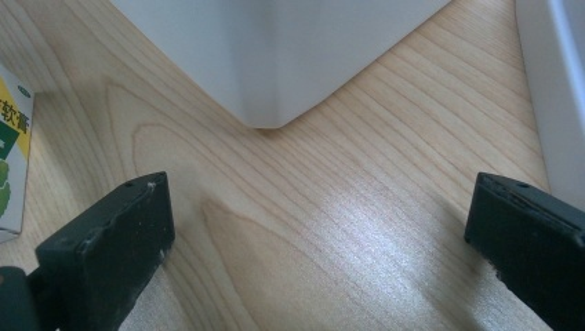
From where the camera stands, is the spot at [537, 48] or the spot at [526, 214] closer?

spot at [526, 214]

Where along the depth axis is the spot at [181, 299], counting from the camera in cm? Digits only.

9

Could you estimate how much farther the spot at [211, 134] is from the camera than the spot at [269, 62] in cm? Digits only.

3

For this image, determine the depth of the spot at [330, 138]. (Unit: cm) Digits only.

11

Distance, the spot at [526, 214] to the spot at [181, 299] in cm? Digits only.

9

Next, the distance between the spot at [269, 62] and the spot at [211, 134]. (Unit: cm) Digits only.

5

